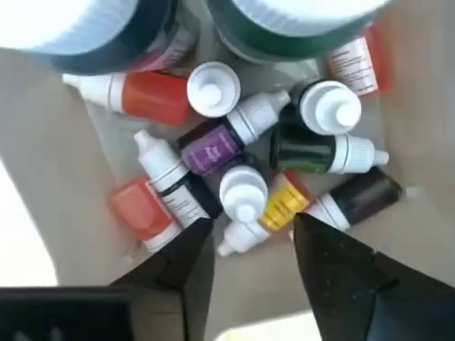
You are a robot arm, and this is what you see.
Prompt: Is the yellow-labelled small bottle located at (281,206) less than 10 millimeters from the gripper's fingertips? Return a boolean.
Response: False

